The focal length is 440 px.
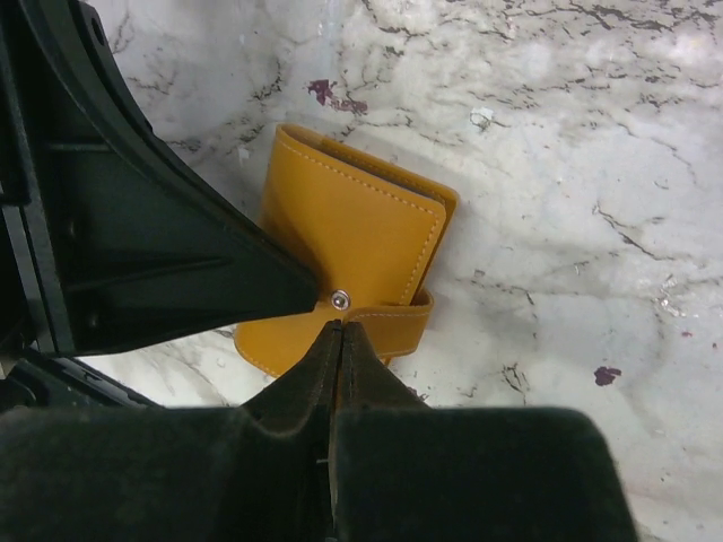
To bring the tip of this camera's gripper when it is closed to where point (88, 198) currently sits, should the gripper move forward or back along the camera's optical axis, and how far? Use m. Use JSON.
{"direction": "back", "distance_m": 0.020}

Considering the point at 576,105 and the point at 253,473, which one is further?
the point at 576,105

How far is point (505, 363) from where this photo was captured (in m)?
0.180

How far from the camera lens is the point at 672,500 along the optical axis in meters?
0.173

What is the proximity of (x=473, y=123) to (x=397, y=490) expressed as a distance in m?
0.144

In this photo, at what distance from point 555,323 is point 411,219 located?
2.70 inches

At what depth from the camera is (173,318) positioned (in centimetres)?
15.1

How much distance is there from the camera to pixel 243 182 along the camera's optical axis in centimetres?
19.7

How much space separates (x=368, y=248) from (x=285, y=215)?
3.6 cm

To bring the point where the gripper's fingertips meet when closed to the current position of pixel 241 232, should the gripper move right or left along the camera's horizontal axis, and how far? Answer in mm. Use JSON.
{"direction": "left", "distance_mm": 36}

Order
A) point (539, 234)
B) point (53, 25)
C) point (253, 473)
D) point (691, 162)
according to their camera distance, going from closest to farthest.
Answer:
point (253, 473), point (53, 25), point (691, 162), point (539, 234)

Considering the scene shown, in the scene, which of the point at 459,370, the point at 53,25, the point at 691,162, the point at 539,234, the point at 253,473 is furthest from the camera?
the point at 459,370

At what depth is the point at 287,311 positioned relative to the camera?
16.7 centimetres

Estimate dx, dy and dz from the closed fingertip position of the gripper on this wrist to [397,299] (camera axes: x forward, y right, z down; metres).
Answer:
(0.016, 0.018, -0.010)

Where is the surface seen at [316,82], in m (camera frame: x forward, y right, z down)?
(0.169, -0.018, -0.073)

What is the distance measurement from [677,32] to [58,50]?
6.43 inches

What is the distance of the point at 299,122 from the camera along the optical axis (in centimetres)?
17.7

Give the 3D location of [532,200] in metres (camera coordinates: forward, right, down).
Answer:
(0.154, 0.058, -0.026)

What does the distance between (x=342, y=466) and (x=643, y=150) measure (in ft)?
0.482

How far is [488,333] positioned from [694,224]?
0.078m

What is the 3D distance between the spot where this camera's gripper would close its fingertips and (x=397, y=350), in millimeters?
31

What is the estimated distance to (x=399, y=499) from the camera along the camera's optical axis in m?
0.029

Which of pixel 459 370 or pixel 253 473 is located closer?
pixel 253 473

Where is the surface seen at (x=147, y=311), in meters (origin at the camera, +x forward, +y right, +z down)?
(0.149, -0.074, 0.013)

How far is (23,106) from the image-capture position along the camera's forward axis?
0.107 metres

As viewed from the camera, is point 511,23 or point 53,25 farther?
point 511,23

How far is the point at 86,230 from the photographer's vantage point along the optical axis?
0.133 m
